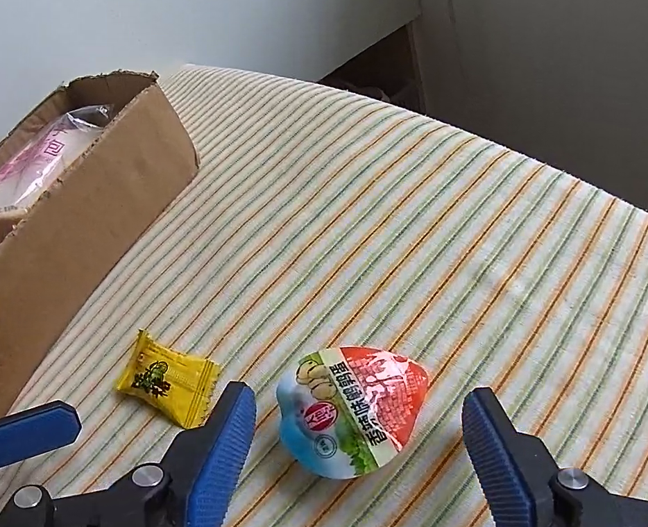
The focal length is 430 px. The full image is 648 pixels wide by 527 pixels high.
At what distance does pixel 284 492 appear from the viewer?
12.2 centimetres

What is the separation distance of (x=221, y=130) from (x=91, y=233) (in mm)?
111

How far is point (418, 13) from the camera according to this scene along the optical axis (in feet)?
1.870

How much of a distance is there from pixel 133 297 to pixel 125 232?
0.038 metres

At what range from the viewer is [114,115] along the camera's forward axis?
24.4 centimetres

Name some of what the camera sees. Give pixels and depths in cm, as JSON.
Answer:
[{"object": "sealed snack cup", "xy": [354, 410], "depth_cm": 11.5}]

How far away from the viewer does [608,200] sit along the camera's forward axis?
15.1cm

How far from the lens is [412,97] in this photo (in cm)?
70.2

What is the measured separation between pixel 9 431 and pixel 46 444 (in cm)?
1.6

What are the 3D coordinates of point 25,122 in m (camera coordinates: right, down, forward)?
(-0.236, -0.113, 0.262)

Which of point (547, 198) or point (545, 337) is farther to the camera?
point (547, 198)

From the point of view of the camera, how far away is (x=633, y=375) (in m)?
0.109

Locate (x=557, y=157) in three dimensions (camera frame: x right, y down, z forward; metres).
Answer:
(0.346, -0.164, 0.558)

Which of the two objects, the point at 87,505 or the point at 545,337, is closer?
the point at 87,505

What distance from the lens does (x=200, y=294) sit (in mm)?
180

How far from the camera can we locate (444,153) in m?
0.191

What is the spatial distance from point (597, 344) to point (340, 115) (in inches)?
6.85

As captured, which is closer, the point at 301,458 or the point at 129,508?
the point at 129,508
